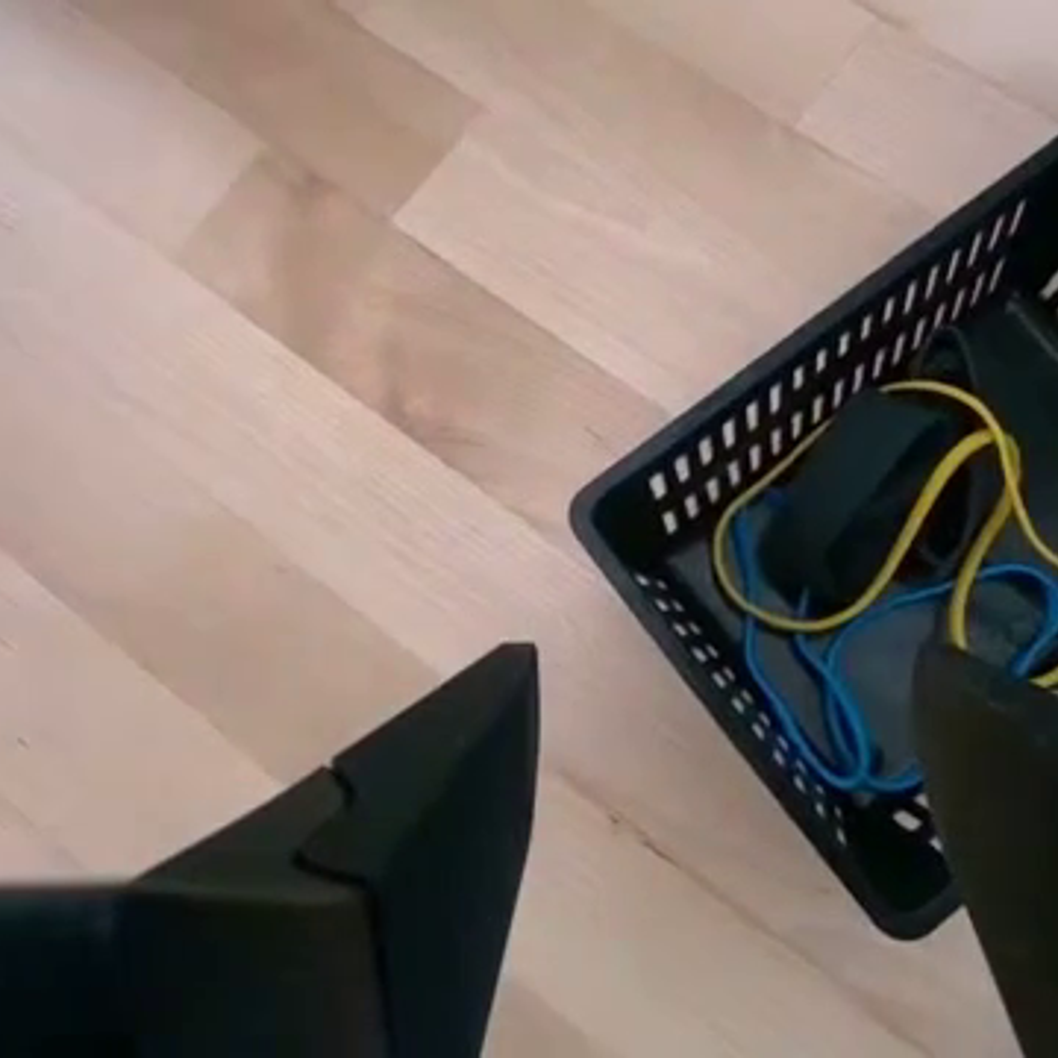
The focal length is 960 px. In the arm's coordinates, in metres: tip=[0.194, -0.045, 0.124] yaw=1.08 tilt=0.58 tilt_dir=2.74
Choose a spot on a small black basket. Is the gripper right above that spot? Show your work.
Small black basket: at (1024, 504)
Where the gripper would land: (725, 711)
Gap right in the picture: about 0.081 m
Gap up in the picture: about 0.056 m
Picture right, in the arm's axes = (cos(yaw), sin(yaw)) = (cos(1.08), sin(1.08)) = (0.471, 0.882)
Picture up, in the arm's axes = (-sin(yaw), cos(yaw)) = (-0.882, 0.471)
Move = gap right * picture right + gap up * picture up = 0.081 * (0.471, 0.882) + 0.056 * (-0.882, 0.471) = (-0.011, 0.098) m
New position = tip + move = (0.194, -0.045) + (-0.011, 0.098) = (0.183, 0.053) m
Distance to move = sqrt((-0.011)^2 + 0.098^2) = 0.099 m
Lined up (within 0.02 m)? 0.099 >= 0.02, so no
